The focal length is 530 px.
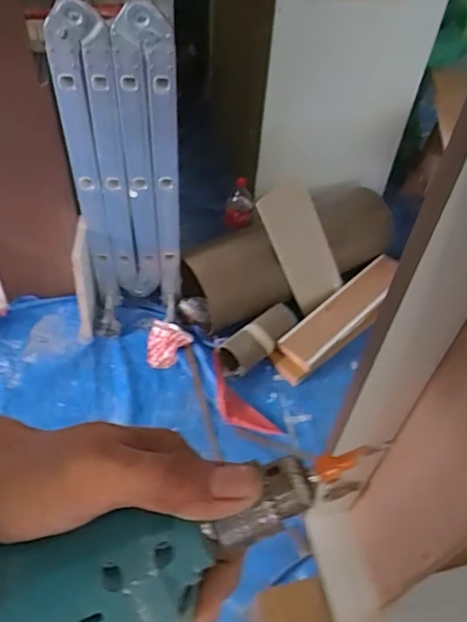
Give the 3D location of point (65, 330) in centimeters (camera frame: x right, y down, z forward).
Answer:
(-56.5, 6.6, 180.9)

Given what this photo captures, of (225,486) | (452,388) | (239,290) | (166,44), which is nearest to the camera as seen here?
(225,486)

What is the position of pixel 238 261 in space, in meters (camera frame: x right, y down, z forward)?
(0.017, -0.173, 1.861)

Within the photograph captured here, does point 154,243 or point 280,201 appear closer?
point 154,243

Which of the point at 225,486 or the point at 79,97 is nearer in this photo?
the point at 225,486

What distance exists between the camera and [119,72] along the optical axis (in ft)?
3.918

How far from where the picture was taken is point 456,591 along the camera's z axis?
72.2 cm

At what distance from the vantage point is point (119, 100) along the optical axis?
1.262 metres

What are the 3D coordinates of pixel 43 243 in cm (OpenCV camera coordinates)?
(-57.2, -20.5, 161.6)

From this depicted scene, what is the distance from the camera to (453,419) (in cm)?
48.8

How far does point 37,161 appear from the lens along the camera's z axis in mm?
1406

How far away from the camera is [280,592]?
73.6 cm

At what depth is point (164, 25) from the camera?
44.96 inches

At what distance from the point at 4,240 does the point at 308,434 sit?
3.529 feet

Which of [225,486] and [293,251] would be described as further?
[293,251]

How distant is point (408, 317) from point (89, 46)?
3.204ft

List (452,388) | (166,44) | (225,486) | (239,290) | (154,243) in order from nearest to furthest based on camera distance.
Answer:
1. (225,486)
2. (452,388)
3. (166,44)
4. (154,243)
5. (239,290)

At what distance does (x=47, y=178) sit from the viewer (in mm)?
1449

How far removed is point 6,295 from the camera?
178.5 centimetres

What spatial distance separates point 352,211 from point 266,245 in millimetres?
489

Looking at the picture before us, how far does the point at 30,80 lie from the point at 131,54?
247mm

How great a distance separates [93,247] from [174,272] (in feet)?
0.888

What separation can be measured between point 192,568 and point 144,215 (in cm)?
137.9
